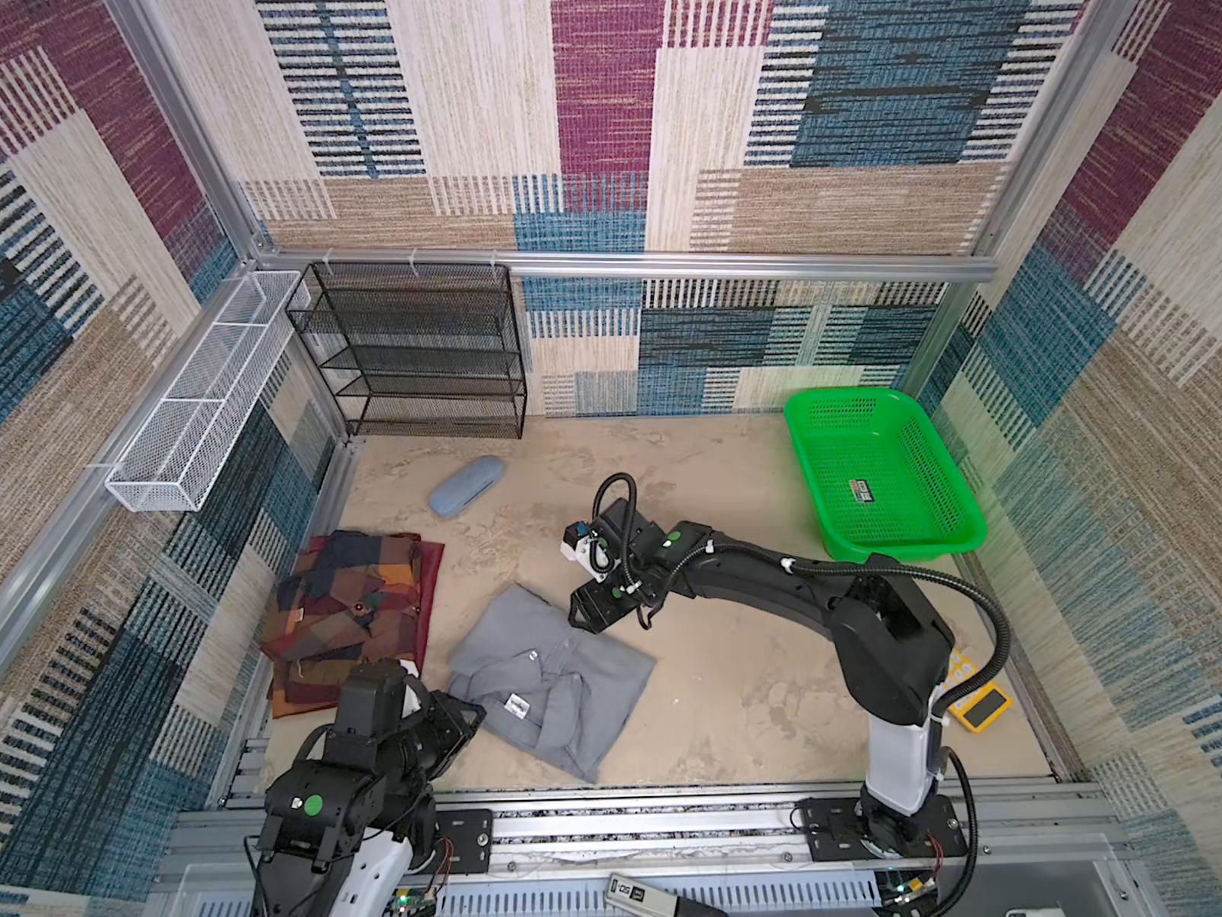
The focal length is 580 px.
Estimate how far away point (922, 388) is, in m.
1.189
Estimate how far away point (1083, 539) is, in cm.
80.0
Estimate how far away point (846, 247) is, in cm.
98.3
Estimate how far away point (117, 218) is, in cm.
69.4
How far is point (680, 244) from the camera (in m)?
0.979
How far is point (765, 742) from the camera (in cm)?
83.3
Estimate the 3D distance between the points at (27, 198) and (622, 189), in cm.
70.6
